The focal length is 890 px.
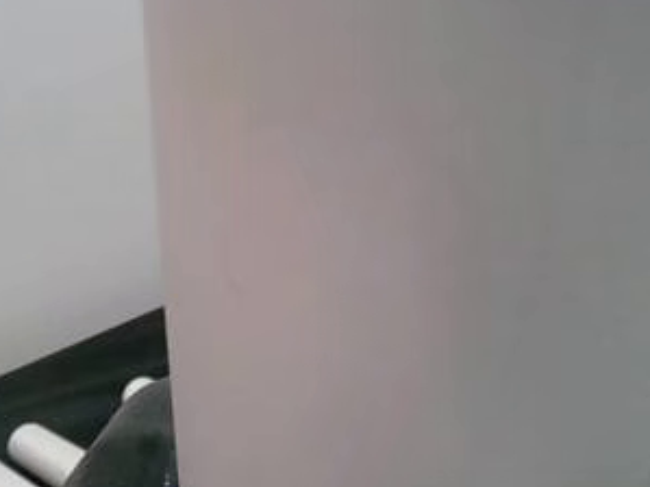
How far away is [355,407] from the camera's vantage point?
0.05 meters

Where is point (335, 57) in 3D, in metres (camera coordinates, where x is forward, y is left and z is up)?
(0.055, -0.001, 0.011)

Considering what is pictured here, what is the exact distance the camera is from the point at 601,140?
55 mm

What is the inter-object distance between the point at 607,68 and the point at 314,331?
0.02 metres

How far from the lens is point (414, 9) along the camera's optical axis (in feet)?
0.17

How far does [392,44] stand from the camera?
54 mm

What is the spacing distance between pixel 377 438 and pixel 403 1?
0.03m

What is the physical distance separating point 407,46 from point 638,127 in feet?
0.05

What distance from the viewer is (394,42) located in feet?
0.18

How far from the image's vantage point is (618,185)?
5.6 cm

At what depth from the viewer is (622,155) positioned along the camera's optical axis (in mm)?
56

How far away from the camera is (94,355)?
0.64 metres

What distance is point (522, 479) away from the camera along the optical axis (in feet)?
0.17

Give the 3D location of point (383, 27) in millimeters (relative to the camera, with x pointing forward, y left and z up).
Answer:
(54, -3, 13)

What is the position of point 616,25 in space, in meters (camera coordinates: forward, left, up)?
(0.053, -0.017, 0.012)
